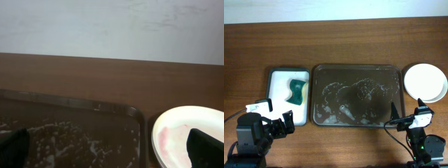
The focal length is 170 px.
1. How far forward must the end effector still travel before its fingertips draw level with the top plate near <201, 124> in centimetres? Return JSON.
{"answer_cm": 19.2}
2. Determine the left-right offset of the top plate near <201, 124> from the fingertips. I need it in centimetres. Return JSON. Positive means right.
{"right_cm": 19.0}
